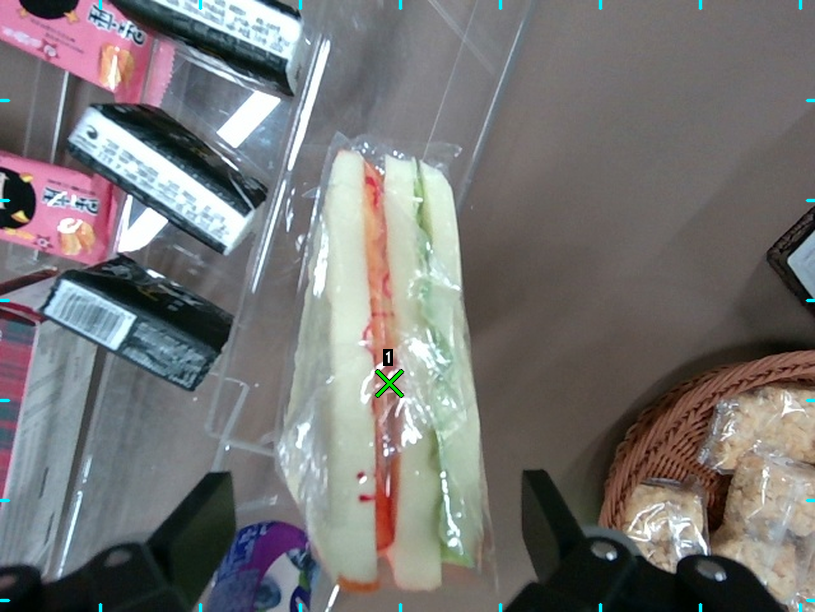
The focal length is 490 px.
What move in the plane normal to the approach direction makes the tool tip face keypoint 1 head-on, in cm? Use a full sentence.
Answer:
Lining the jaws up with keypoint 1 requires a translation of 0.3 centimetres right and 3.2 centimetres up.
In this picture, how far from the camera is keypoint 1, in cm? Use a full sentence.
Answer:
The range from the camera to keypoint 1 is 14.6 centimetres.
